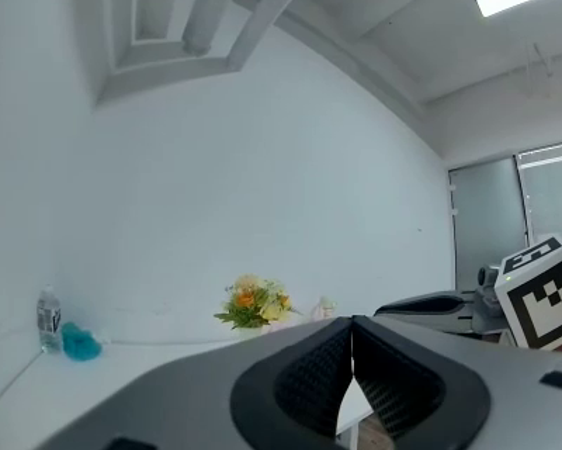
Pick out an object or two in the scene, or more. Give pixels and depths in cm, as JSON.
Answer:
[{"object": "flowers", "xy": [255, 303], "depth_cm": 46.3}]

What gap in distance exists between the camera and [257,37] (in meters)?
0.710

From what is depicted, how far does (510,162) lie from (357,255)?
2160 mm

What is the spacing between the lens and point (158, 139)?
30.21 inches

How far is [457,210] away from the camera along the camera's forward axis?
6.258 feet

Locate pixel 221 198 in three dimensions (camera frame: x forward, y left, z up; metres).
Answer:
(0.875, 0.242, 0.102)

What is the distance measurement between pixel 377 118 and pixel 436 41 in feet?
4.109

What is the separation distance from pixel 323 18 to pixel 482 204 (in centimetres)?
253.6

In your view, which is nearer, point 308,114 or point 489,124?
point 308,114

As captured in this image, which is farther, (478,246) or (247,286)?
(478,246)

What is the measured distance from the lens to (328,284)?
108.2 cm

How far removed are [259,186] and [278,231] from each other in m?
0.219

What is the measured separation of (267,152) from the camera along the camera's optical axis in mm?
976

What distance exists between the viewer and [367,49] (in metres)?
1.574

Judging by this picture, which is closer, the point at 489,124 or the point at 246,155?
the point at 246,155

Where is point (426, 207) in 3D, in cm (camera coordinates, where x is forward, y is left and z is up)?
(167.3, -135.2, 15.1)

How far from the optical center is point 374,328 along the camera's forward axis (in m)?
0.086

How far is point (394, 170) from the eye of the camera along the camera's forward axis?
1.459 m
